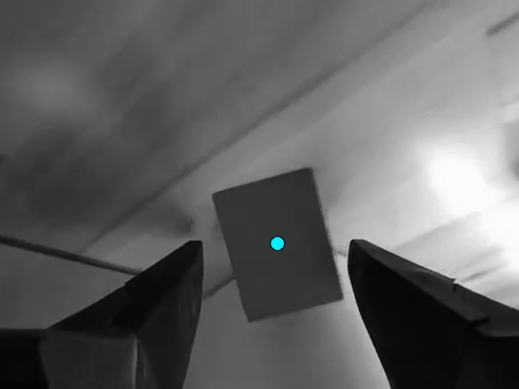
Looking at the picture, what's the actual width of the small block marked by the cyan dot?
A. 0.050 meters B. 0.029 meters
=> B.
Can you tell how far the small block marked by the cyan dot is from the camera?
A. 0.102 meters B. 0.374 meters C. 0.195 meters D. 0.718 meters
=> A.
